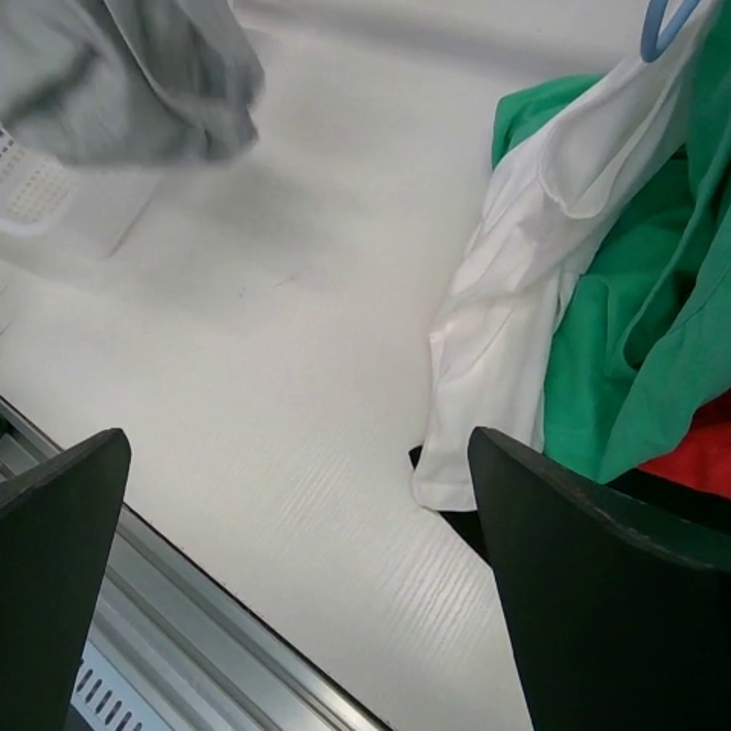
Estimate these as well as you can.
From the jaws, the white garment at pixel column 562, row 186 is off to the right as seen in the photo.
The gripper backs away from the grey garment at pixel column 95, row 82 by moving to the right.
